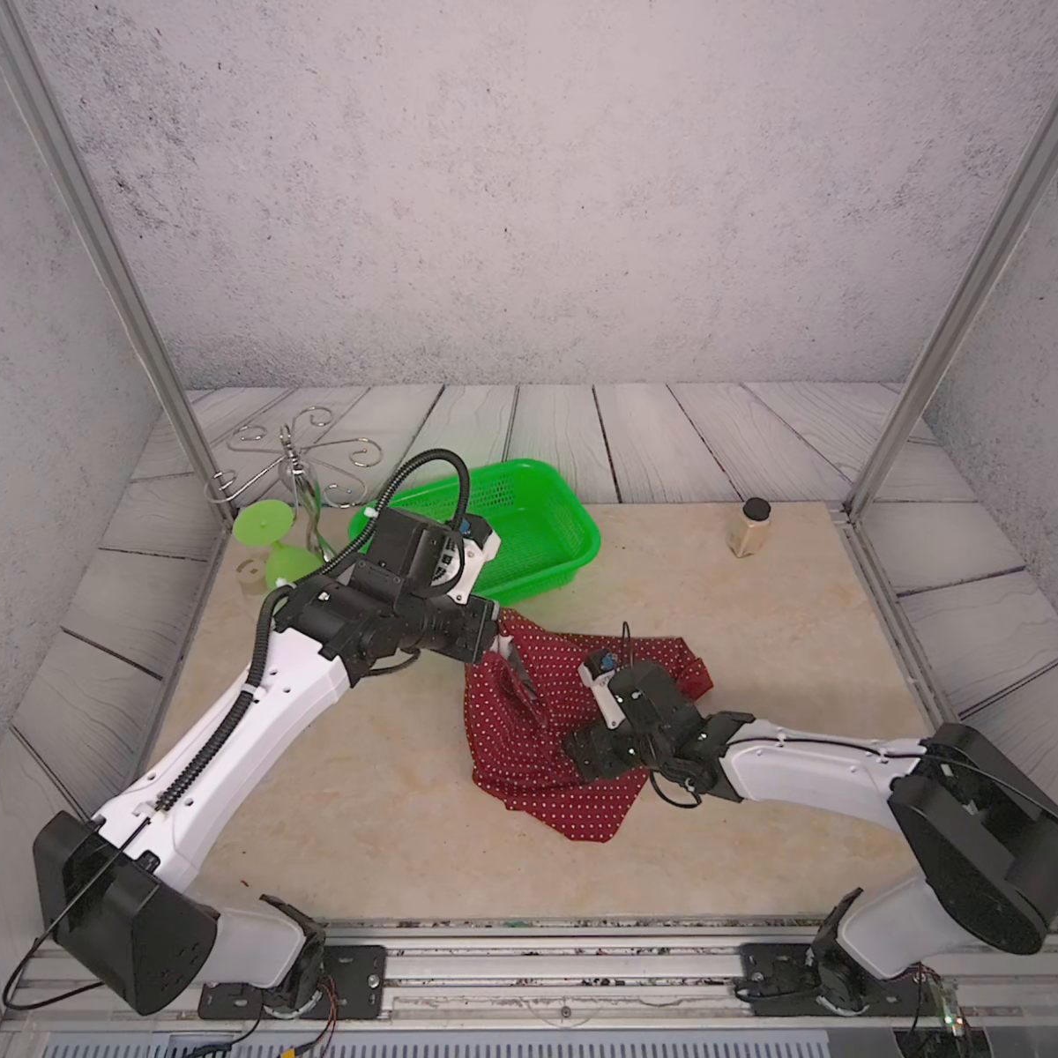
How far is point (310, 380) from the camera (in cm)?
107.4
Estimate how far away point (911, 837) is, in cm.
46.3
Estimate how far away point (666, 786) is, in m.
0.897
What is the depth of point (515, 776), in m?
0.855
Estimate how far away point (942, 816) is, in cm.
45.1
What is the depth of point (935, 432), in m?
1.051
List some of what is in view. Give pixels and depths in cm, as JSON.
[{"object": "small spice jar black lid", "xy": [746, 541], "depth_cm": 112.4}, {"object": "small clear glass cup", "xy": [252, 579], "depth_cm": 99.9}]
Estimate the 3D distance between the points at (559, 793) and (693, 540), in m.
0.543
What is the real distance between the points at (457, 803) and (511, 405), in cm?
62.8
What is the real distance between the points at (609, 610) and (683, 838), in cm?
36.8
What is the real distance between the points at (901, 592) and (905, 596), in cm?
1.0
